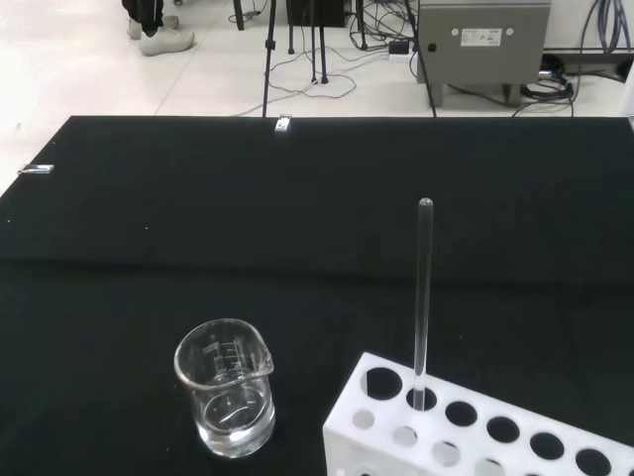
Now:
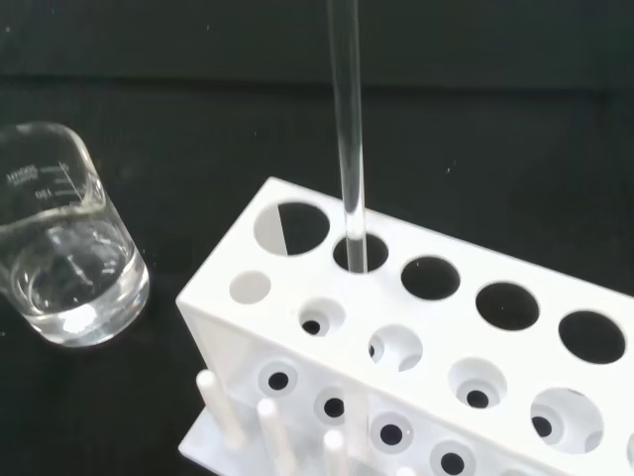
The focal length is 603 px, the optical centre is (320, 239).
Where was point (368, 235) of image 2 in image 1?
[425, 388]
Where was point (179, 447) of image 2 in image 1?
out of view
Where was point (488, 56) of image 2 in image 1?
[482, 253]
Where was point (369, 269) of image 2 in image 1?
[425, 408]
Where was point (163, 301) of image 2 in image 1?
[288, 428]
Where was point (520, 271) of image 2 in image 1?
[509, 410]
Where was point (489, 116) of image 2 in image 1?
[486, 298]
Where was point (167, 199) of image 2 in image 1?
[277, 355]
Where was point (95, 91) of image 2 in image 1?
[217, 277]
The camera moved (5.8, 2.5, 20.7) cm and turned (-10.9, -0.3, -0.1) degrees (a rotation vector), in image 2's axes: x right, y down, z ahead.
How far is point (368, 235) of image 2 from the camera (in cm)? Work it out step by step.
In image 1: (425, 388)
Lens distortion: small
Corrected for the turn = (425, 388) rotated by (10.9, 0.3, 0.1) degrees = (425, 271)
Disparity in x = 425 - 368 = 57 px
Pixels from centre = 425 - 320 = 105 px
Depth = (focal length × move right - pixels from centre × move ahead) / disparity = (603 × 5.8 - 105 × 20.7) / 57 = (3497.4 - 2173.5) / 57 = 1323.9 / 57 = 23.2 cm
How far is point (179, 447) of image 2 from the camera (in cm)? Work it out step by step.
In image 1: out of view, so can't triangulate
Depth by eye ≈ 27.8 cm
